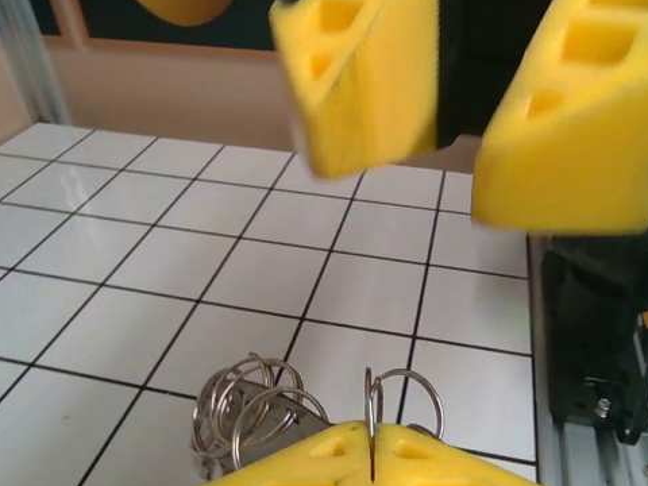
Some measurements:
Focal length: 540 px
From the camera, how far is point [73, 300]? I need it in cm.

Approximately 50.4 centimetres.

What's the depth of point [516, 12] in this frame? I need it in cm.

Approximately 13.6 centimetres.

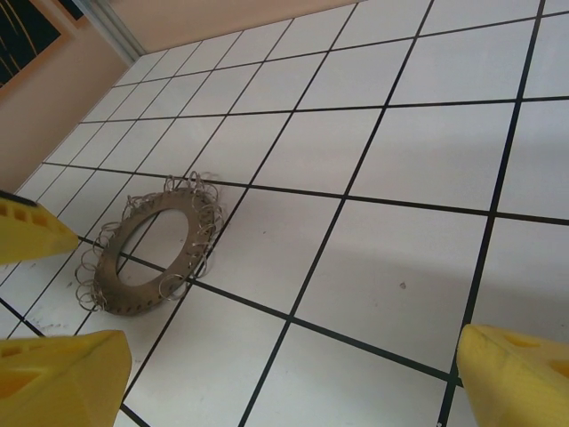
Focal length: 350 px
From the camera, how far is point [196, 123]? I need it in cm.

Approximately 44.8 centimetres.

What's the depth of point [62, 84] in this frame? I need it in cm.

Approximately 69.7 centimetres.

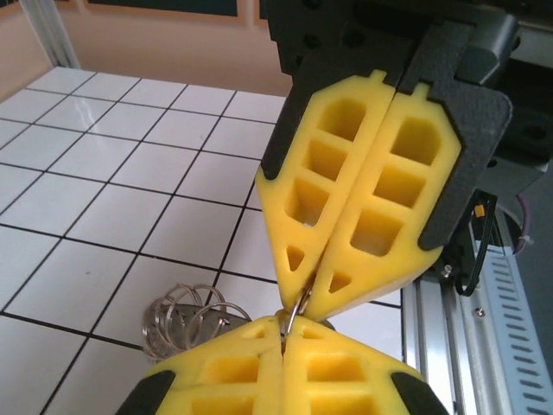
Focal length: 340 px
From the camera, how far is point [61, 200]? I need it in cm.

Approximately 45.2 centimetres.

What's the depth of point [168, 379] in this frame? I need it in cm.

Approximately 6.2 centimetres.

